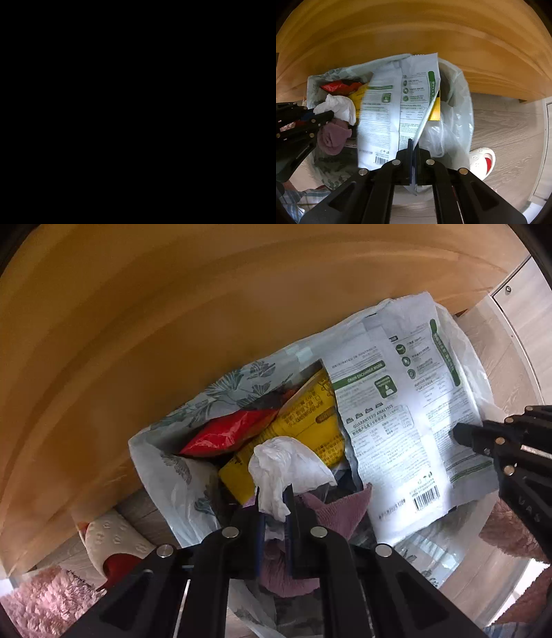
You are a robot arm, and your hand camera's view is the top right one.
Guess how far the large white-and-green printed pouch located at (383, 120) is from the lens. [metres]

~0.132 metres.

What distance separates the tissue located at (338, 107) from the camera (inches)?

~4.7 inches.

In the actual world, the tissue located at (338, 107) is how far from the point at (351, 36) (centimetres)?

~9.2 centimetres.

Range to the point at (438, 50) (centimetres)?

~11.7 centimetres.

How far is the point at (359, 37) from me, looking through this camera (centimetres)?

~8.5 centimetres.

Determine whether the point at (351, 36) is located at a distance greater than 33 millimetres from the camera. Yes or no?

Yes.

